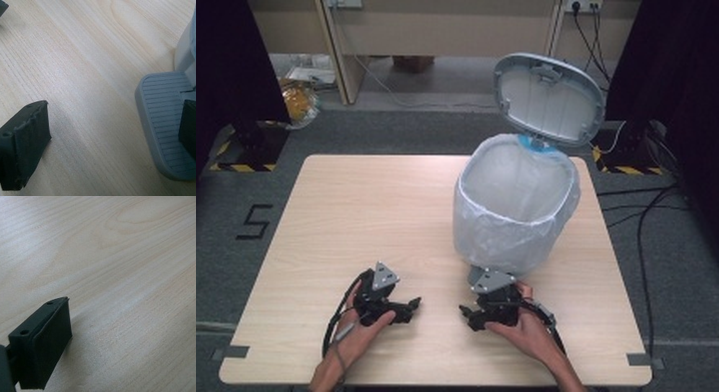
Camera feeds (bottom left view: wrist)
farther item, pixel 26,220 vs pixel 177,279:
pixel 26,220
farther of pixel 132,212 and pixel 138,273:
pixel 132,212
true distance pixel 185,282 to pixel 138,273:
3 centimeters
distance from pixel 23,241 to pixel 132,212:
9 centimeters
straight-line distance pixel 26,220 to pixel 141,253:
10 centimeters
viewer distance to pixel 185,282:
11 centimeters
